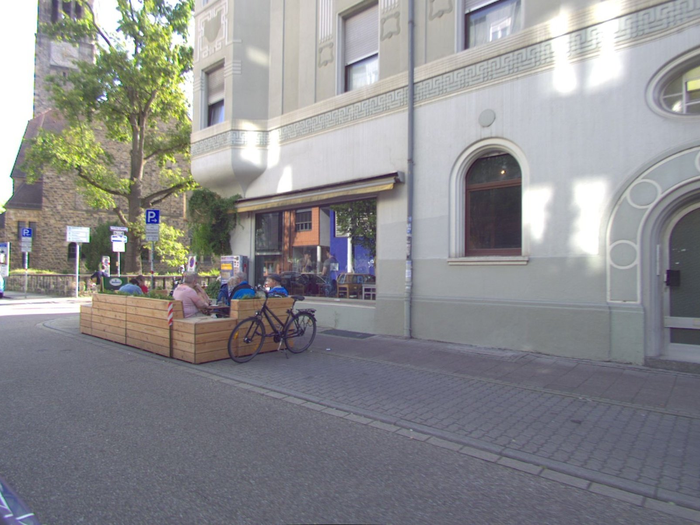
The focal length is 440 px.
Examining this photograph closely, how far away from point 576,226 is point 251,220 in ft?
27.2

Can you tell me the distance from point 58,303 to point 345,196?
54.1 ft

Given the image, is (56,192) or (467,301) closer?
(467,301)

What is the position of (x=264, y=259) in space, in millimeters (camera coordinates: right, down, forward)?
(-2466, -78, 12551)

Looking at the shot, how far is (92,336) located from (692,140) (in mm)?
11095

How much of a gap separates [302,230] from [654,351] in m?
12.7

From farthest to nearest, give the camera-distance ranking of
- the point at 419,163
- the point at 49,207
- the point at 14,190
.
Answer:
the point at 14,190 > the point at 49,207 > the point at 419,163

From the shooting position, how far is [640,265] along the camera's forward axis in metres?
6.46

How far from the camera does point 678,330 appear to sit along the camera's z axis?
640cm

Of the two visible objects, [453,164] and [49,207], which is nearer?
[453,164]

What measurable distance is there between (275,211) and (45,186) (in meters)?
35.3

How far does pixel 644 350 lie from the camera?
6.34m

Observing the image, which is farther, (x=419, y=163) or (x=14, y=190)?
(x=14, y=190)

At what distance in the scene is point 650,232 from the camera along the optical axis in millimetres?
6459

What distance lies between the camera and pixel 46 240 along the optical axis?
36959mm

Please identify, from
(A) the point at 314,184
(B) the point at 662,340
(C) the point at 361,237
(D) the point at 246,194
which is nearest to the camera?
(B) the point at 662,340

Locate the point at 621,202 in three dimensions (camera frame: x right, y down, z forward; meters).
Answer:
(4.05, -0.87, 6.65)

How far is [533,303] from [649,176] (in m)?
2.44

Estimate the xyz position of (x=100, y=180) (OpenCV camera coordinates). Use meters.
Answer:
(-14.69, -4.68, 25.22)

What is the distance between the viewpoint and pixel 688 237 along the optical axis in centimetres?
639

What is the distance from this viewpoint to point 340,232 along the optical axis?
18341 mm

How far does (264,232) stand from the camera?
1254cm

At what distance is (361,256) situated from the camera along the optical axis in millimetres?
20746
